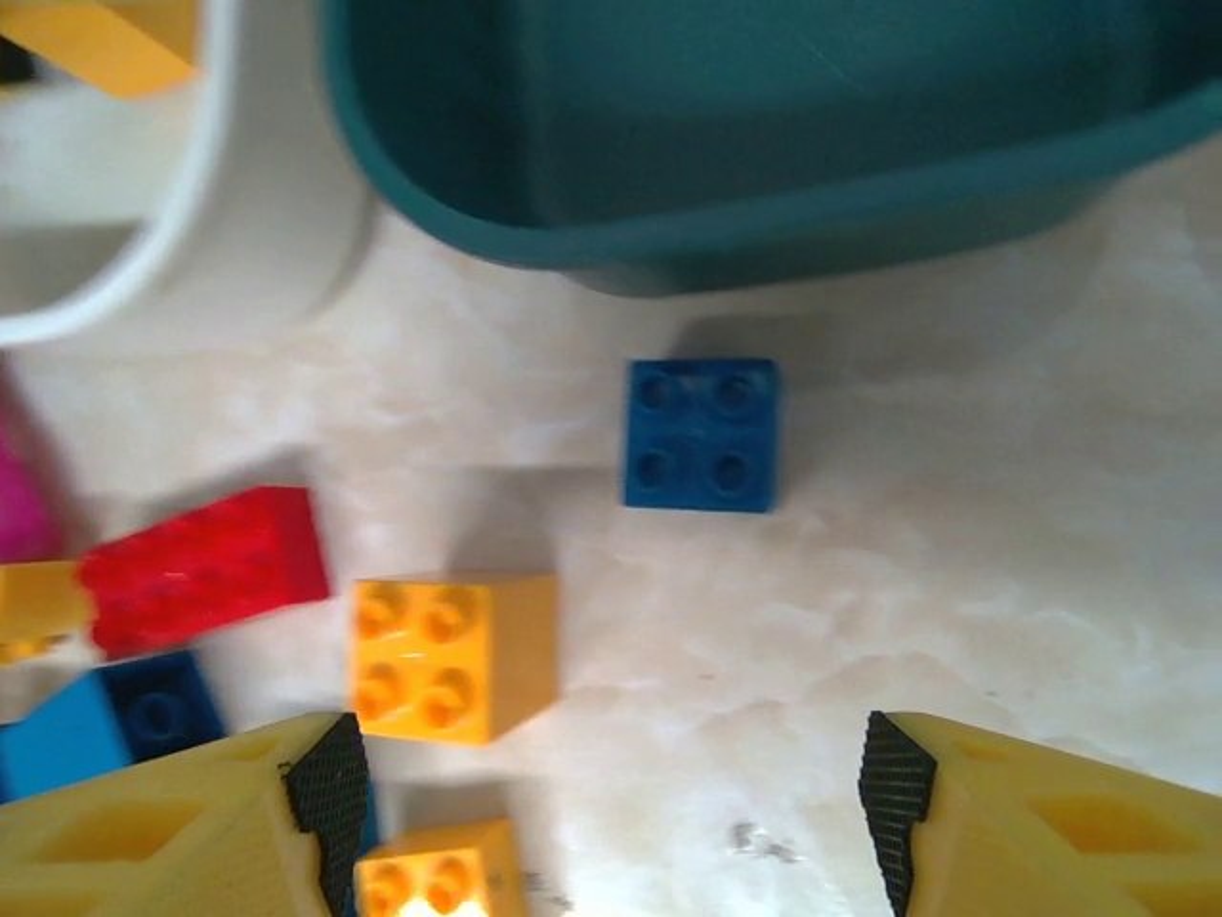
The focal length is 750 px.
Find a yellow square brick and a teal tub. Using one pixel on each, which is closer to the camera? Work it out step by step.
Yellow square brick: at (455, 656), depth ≈ 14.8 cm
Teal tub: at (762, 134), depth ≈ 17.3 cm
Depths: 14.8 < 17.3
Closer: yellow square brick
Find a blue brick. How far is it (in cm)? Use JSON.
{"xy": [701, 434], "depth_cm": 15.5}
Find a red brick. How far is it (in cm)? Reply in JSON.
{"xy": [203, 568], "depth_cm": 19.2}
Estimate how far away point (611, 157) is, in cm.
18.4
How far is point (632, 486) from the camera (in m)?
0.157
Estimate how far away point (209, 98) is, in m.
0.141
